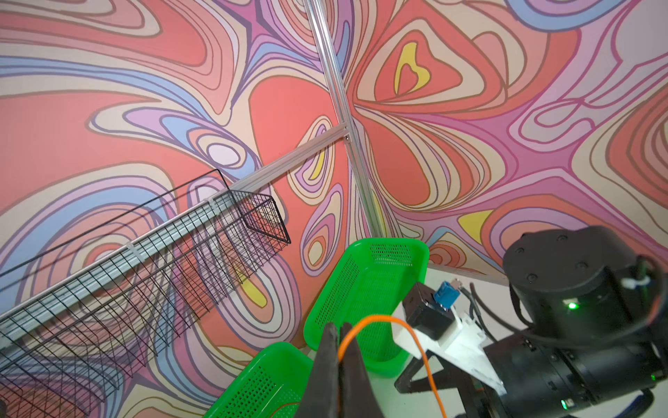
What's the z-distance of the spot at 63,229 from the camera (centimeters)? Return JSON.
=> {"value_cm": 34.5}
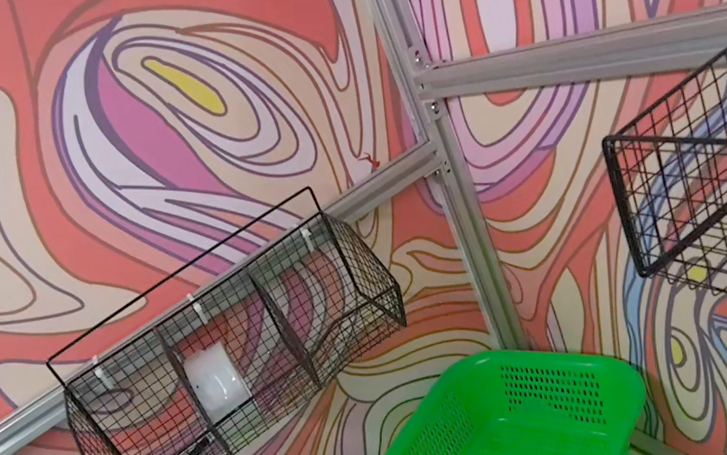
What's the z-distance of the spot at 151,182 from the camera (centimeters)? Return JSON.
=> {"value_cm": 65.9}
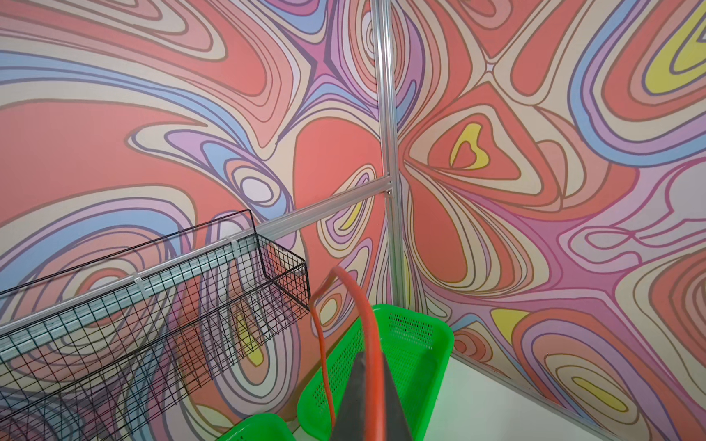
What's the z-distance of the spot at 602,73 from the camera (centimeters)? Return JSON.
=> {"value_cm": 41.1}
